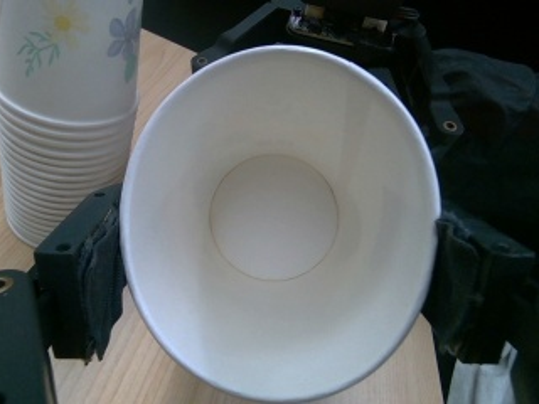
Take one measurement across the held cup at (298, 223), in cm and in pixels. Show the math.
Physical span ≈ 7.1 cm
Opposite edges: (122, 223), (433, 223)
Span in the image = 433 - 122 = 311 px
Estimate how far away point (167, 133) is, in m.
0.09
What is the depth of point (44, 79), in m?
0.16
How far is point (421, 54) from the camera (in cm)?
16.0
